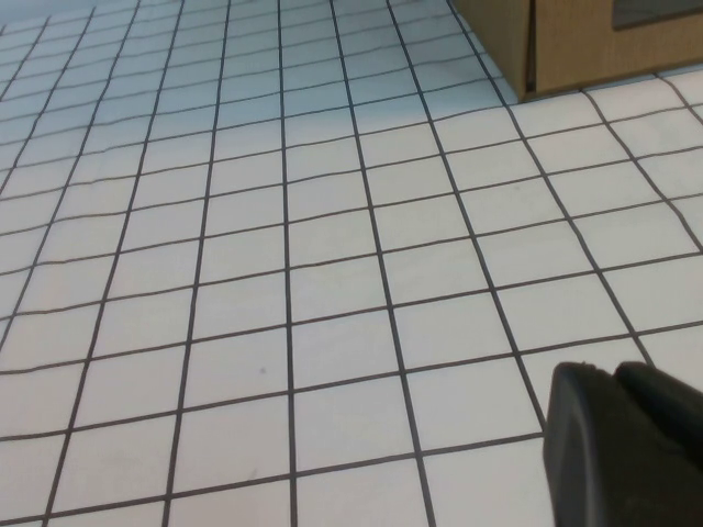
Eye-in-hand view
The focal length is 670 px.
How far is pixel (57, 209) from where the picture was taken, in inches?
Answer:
about 15.7 in
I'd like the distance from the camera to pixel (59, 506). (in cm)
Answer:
about 24.8 cm
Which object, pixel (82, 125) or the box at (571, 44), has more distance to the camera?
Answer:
pixel (82, 125)
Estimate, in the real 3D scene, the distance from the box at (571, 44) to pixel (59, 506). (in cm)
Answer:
about 34.4 cm
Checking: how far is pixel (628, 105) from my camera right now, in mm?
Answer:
about 385 mm
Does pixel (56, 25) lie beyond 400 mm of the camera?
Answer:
yes
